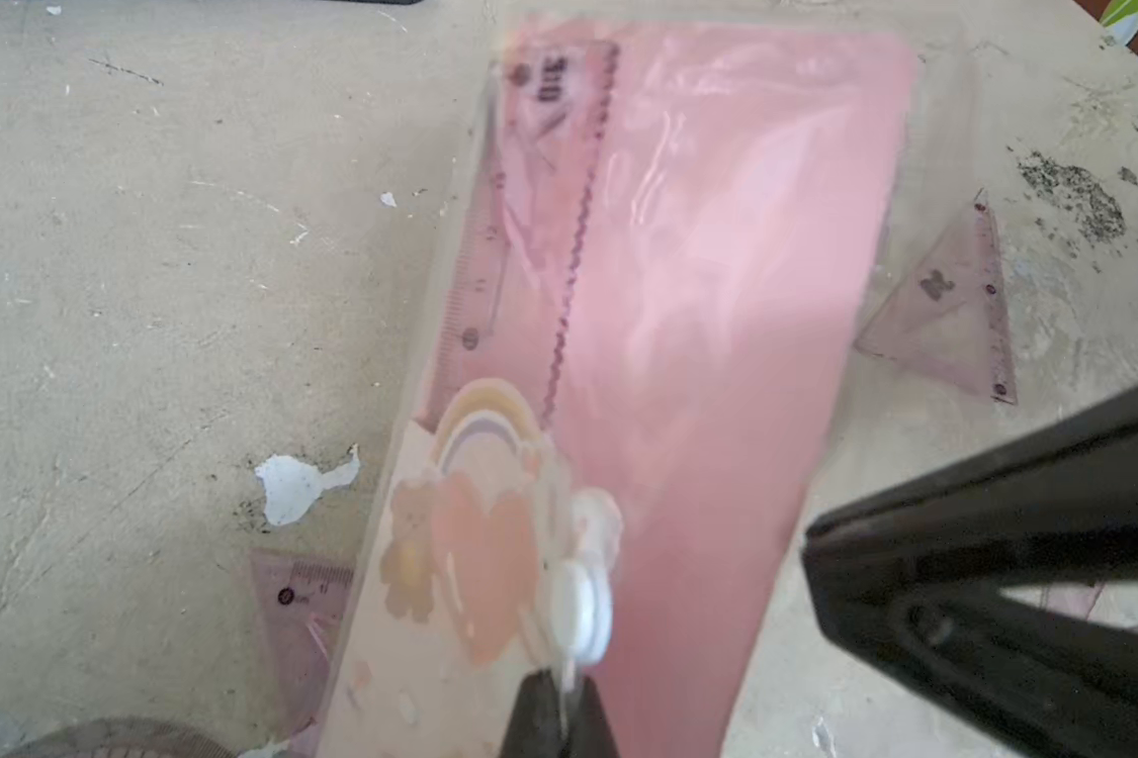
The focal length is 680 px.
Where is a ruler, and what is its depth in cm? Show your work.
Pixel: (505, 313)
Edge pixels: (493, 376), (556, 44)
Apparent size = sqrt((556 - 493)**2 + (376 - 44)**2) = 338 px
Physical size ~ 5.7 cm
Depth = focal length * physical size / apparent size = 680 * 5.7 / 338 = 11.5 cm
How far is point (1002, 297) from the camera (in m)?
0.300
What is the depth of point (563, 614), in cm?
8.7
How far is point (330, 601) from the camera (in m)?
0.190
